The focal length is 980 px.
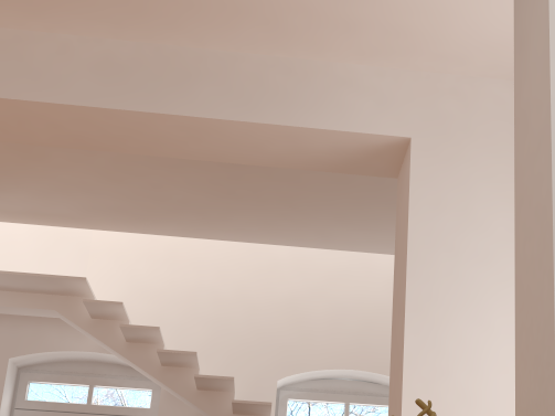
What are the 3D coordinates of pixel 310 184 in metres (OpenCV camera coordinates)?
(0.23, -0.16, 6.66)

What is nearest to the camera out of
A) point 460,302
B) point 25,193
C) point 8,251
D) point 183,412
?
point 460,302

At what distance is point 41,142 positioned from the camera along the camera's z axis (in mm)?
5509

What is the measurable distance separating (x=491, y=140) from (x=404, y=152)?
1.54 feet

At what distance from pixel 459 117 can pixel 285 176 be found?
1.72 meters

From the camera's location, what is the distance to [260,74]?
5.19 metres

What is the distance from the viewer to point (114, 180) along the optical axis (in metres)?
6.87

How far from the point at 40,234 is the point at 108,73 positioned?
417cm

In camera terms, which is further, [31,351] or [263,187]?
[31,351]

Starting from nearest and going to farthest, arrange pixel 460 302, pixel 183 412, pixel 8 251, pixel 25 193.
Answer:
pixel 460 302
pixel 25 193
pixel 183 412
pixel 8 251

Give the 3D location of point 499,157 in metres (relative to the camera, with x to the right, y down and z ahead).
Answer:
(1.15, -0.27, 5.04)

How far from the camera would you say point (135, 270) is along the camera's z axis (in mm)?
8916

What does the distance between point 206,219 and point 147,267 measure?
69.1 inches

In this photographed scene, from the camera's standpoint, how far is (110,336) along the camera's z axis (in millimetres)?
7980

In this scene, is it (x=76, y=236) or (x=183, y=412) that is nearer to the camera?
(x=183, y=412)

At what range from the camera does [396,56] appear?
16.8ft

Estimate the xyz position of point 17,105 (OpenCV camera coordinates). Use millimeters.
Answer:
(-1300, -509, 5142)

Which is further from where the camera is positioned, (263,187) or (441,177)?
(263,187)

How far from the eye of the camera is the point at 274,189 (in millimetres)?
6772

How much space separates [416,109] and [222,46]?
1058 millimetres

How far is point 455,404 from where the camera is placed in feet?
14.8

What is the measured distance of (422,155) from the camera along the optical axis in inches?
198

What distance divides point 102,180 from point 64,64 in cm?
180
